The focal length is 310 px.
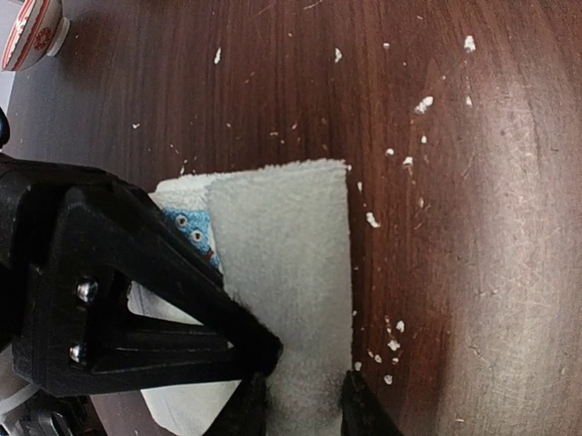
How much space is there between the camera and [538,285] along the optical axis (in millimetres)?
83

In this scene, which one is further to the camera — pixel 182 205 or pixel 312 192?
pixel 182 205

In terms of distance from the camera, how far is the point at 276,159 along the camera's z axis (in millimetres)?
122

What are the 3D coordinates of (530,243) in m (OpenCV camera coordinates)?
(0.079, 0.006, 0.084)

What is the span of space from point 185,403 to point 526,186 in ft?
0.596

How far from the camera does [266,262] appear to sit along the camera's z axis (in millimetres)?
83

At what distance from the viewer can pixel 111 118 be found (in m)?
0.174

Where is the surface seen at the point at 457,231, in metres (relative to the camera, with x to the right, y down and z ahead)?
(0.054, 0.001, 0.095)

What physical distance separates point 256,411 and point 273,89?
0.400ft

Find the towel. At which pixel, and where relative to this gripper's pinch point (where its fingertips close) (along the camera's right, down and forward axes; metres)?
[291,245], offset (-0.003, -0.048, -0.011)

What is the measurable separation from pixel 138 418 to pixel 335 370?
0.180 metres

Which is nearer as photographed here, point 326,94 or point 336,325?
point 336,325

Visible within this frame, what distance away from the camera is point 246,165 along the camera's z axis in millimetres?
128

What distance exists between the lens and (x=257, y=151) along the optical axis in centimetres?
12.6

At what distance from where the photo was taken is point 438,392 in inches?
3.81

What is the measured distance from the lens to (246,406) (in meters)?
0.071

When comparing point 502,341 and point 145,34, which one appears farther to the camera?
point 145,34

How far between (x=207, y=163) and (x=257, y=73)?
48 mm
